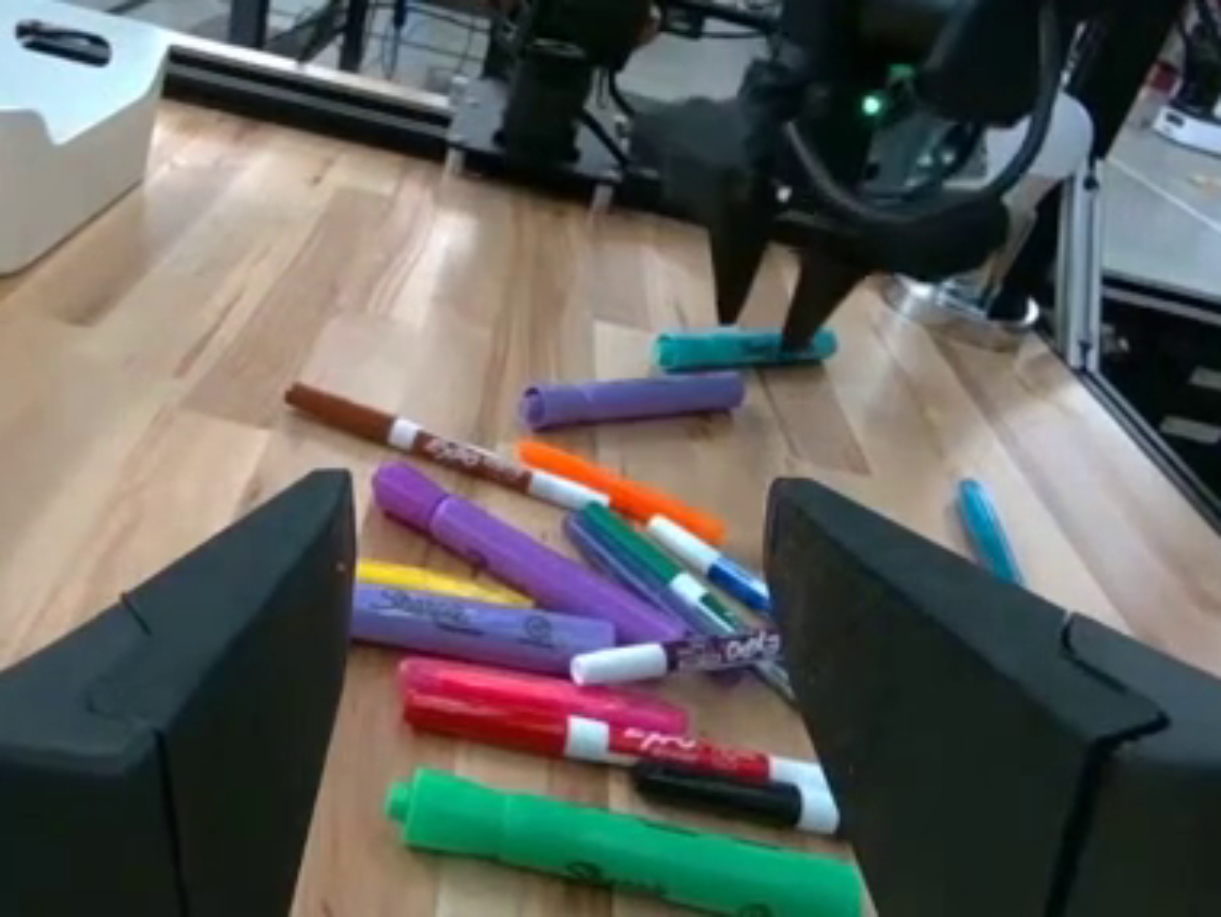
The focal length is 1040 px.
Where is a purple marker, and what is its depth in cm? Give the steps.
Position in the image: (485, 543)
Edges: (373, 477), (657, 639)
Size in the image = sqrt((657 - 373)^2 + (639 - 477)^2) = 327 px
True size: about 11.4 cm
Depth = focal length * true size / size in the image = 1040 * 11.4 / 327 = 36.3 cm
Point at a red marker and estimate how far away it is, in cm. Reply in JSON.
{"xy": [556, 735], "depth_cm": 28.9}
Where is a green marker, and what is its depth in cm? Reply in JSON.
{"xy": [498, 822], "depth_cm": 25.6}
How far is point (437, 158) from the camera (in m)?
0.752
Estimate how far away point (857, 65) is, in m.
0.455
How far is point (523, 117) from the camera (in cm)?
72.7
